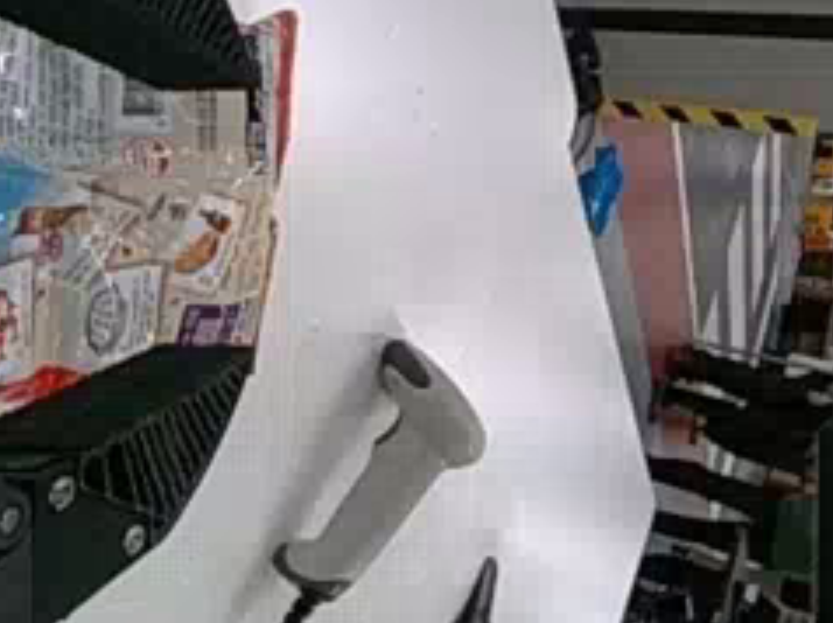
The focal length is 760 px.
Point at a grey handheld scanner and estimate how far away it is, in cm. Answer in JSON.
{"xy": [432, 442], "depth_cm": 47.5}
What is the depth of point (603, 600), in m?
1.375
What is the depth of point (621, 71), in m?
2.774
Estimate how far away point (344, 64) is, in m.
0.441
